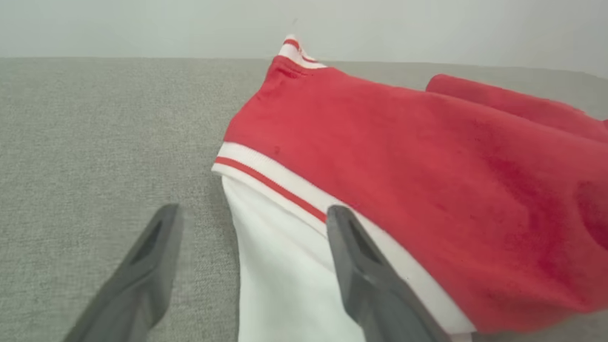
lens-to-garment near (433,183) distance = 16.4 cm.
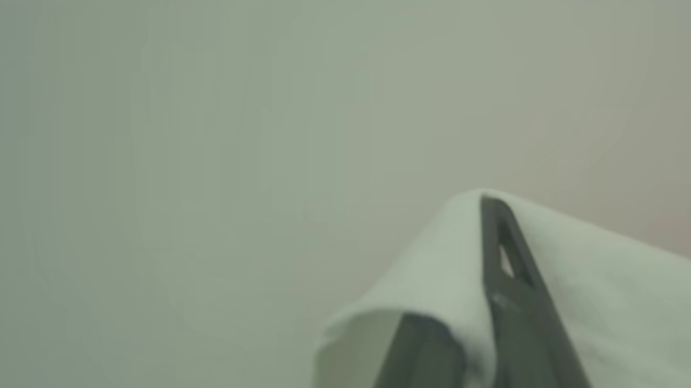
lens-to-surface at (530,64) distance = 24.4 cm.
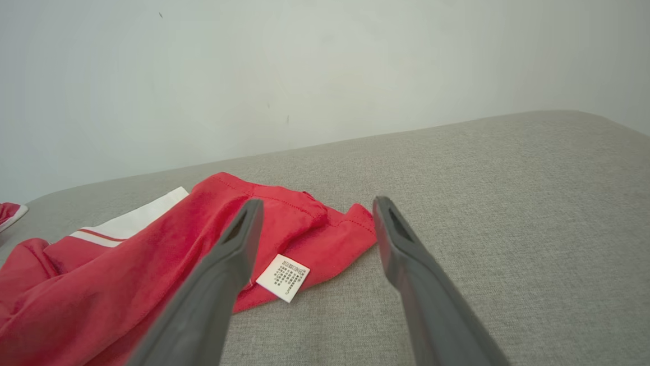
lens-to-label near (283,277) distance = 19.3 cm.
